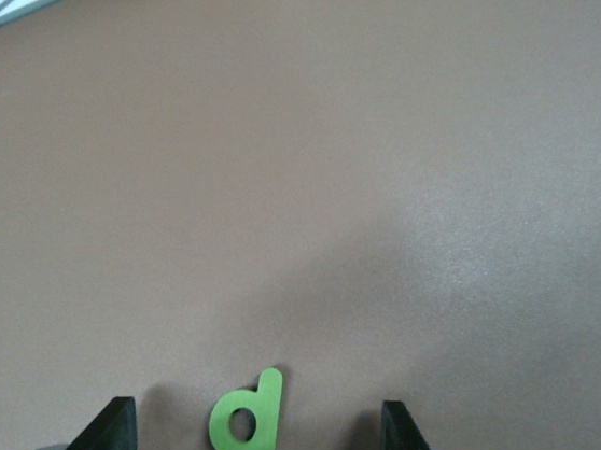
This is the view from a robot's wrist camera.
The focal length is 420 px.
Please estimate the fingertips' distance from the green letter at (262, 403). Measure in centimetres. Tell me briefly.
Measured at the fingertips, my distance to the green letter at (262, 403) is 1.6 centimetres.
